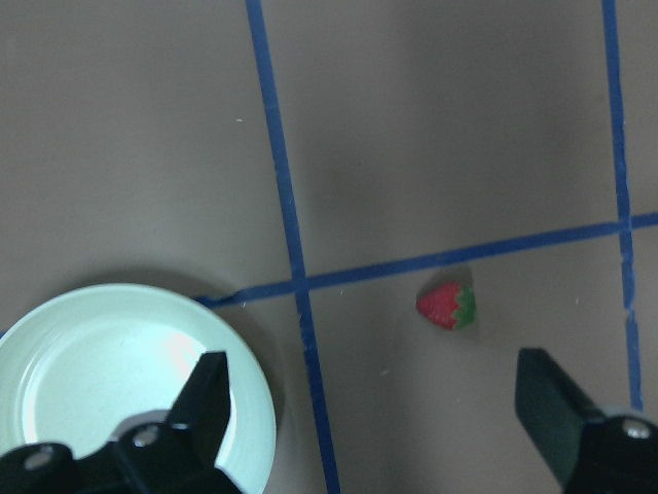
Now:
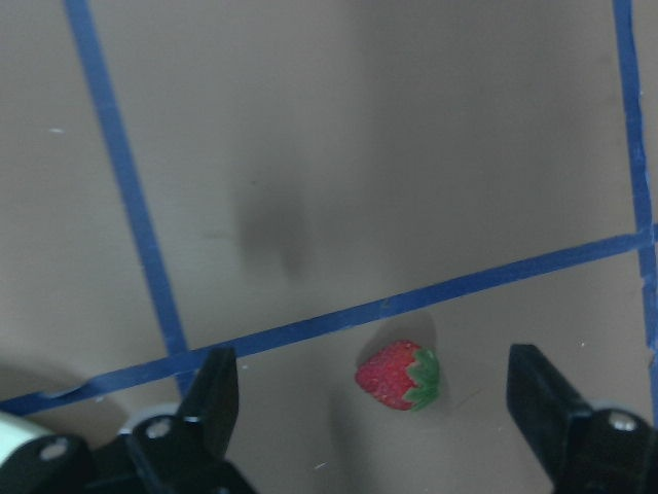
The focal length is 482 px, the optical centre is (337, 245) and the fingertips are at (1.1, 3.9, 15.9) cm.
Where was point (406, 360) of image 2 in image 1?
[453, 291]
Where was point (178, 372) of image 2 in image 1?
[297, 290]
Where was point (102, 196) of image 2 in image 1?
[262, 165]
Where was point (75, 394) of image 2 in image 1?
[229, 300]
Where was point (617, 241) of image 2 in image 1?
[604, 226]
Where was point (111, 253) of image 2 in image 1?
[264, 205]
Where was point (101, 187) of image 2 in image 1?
[262, 160]
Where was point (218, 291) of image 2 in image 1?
[329, 238]
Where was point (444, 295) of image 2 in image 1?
[480, 254]
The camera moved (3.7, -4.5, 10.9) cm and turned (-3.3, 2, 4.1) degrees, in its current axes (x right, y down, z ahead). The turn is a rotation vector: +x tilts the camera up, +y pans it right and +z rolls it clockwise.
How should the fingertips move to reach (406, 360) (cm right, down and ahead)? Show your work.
Same point in image 1: (453, 291)
Lens distortion: small
With the camera's turn undone = (453, 291) rotated by (3.3, -2, -4.1) degrees = (437, 255)
Shift in y = 255 − 360 = -105 px
Pixels from centre = 255 − 245 = 10 px
Depth = (focal length × move down − pixels from centre × move ahead) / shift = (482 × (-4.5) − 10 × 10.9) / (-105) = (-2169 − 109) / (-105) = -2278 / (-105) = 21.7 cm
Right of the camera = (x − centre x) × depth / focal length = (406 − 337) × 21.7 / 482 = 3.1 cm
Down from the camera = (y − centre y) × depth / focal length = (360 − 245) × 21.7 / 482 = 5.2 cm
Offset = (right, down, depth) − fingertips = (3.1, 5.2, 21.7) − (1.1, 3.9, 15.9) = (2.0, 1.3, 5.8) cm
Would the fingertips close on that exact spot? no
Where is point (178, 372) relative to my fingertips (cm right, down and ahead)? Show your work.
Same point in image 1: (297, 290)
Lens distortion: small
With the camera's turn undone = (297, 290) rotated by (3.3, -2, -4.1) degrees = (283, 266)
Shift in y = 266 − 372 = -106 px
Pixels from centre = 266 − 245 = 21 px
Depth = (focal length × move down − pixels from centre × move ahead) / shift = (482 × (-4.5) − 21 × 10.9) / (-106) = (-2169 − 228.9) / (-106) = -2397.9 / (-106) = 22.6 cm
Right of the camera = (x − centre x) × depth / focal length = (178 − 337) × 22.6 / 482 = -7.5 cm
Down from the camera = (y − centre y) × depth / focal length = (372 − 245) × 22.6 / 482 = 6.0 cm
Offset = (right, down, depth) − fingertips = (-7.5, 6.0, 22.6) − (1.1, 3.9, 15.9) = (-8.6, 2.1, 6.7) cm
Would the fingertips close on that exact spot? no
